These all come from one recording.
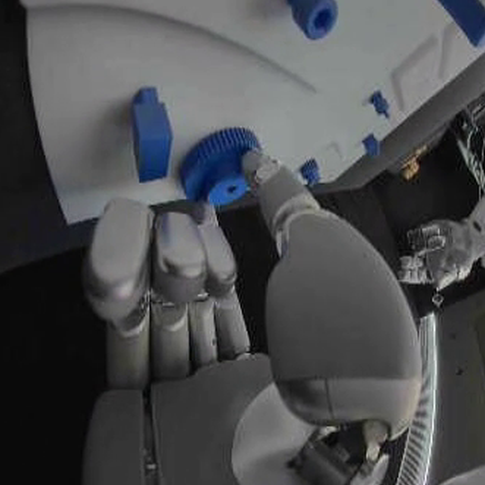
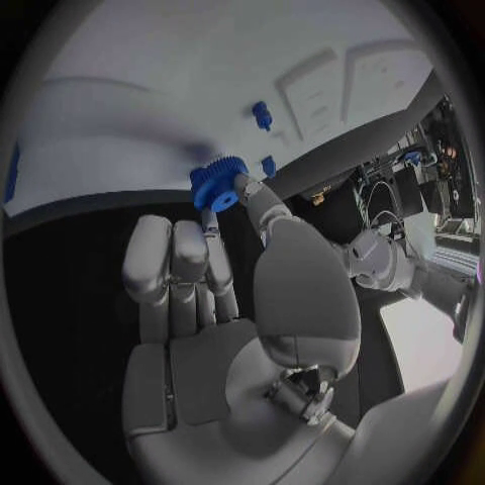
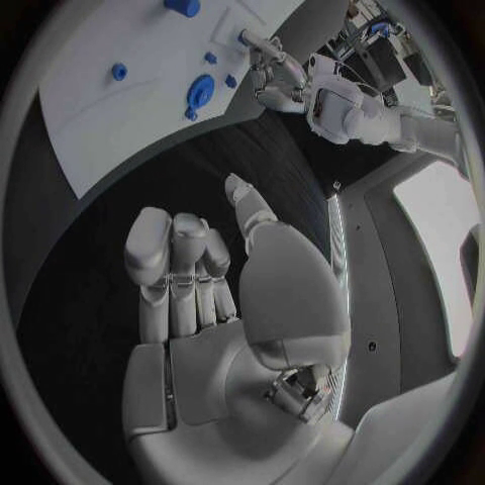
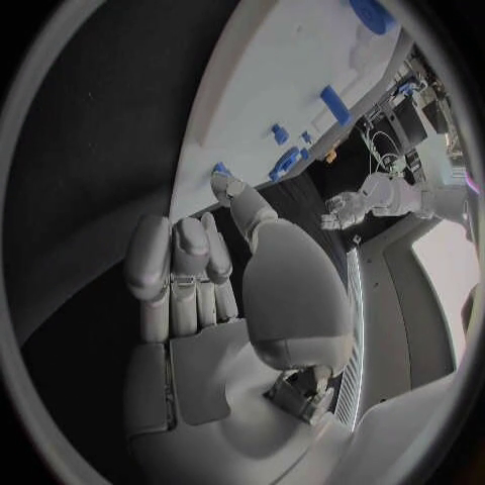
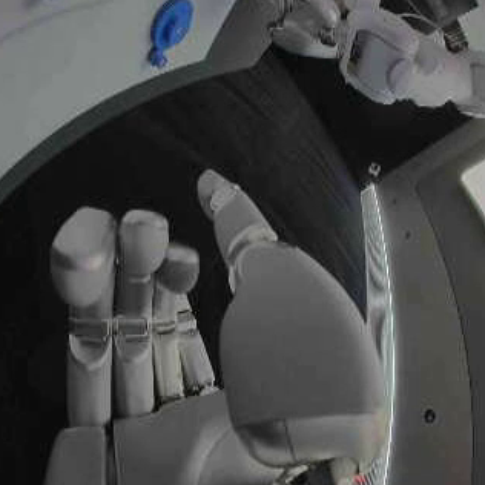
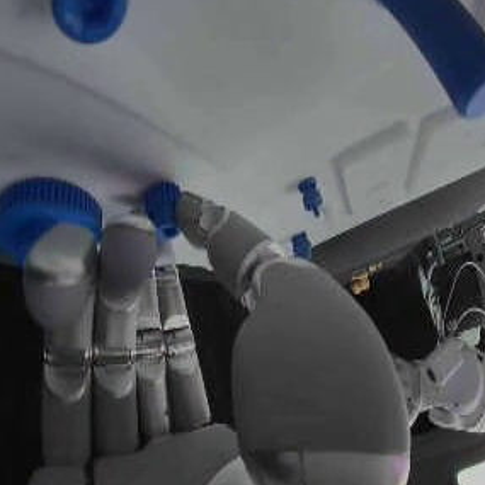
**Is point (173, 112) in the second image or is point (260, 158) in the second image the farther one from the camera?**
point (260, 158) in the second image

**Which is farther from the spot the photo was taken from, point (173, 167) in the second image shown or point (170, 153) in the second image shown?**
point (173, 167) in the second image shown

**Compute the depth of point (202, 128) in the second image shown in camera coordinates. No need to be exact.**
10 cm

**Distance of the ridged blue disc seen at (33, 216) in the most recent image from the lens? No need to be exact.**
8 cm

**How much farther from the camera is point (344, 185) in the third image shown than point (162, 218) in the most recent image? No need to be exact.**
208 cm

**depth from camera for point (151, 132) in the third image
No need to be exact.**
18 cm

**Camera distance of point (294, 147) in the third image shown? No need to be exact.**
201 cm

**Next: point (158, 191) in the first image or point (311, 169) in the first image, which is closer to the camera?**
point (158, 191) in the first image

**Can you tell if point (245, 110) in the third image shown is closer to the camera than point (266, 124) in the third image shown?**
yes

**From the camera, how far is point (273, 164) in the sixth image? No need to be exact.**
14 cm

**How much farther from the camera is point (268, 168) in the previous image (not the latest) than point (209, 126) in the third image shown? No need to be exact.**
92 cm

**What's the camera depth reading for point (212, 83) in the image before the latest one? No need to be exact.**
116 cm

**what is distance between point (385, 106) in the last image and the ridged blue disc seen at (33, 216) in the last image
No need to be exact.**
18 cm

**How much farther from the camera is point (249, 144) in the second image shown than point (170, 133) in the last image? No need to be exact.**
6 cm

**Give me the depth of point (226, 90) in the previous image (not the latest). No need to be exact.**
123 cm

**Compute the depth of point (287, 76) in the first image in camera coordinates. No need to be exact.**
10 cm

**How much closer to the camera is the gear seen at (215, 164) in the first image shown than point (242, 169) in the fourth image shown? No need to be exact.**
6 cm

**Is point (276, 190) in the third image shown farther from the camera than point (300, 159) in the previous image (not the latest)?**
no

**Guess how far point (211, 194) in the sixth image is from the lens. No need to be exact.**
14 cm

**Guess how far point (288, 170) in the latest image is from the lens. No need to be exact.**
14 cm

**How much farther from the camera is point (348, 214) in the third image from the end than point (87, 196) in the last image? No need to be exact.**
20 cm

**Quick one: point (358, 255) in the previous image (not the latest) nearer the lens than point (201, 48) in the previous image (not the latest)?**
no

